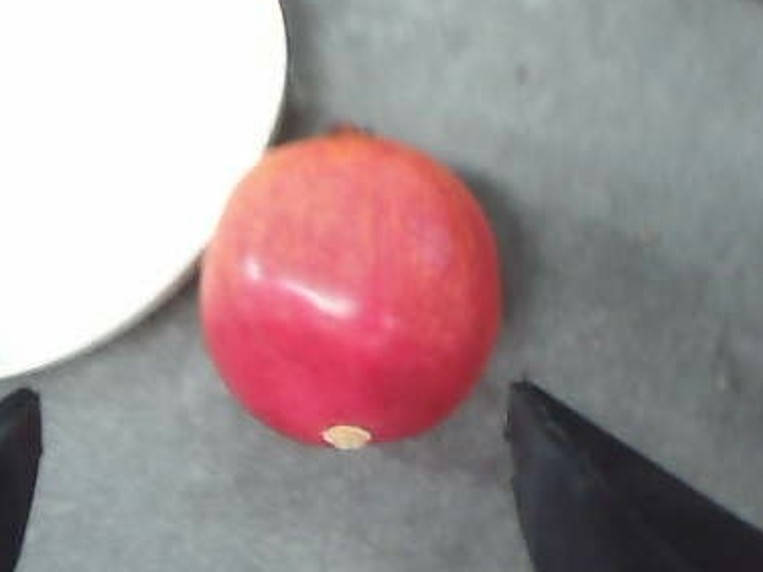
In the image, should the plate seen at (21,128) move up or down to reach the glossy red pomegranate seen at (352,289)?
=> down
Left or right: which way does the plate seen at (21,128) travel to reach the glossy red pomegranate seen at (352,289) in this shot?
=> right
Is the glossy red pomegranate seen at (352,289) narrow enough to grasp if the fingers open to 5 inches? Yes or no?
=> yes
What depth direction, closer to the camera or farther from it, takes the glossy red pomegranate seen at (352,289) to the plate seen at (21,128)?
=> farther
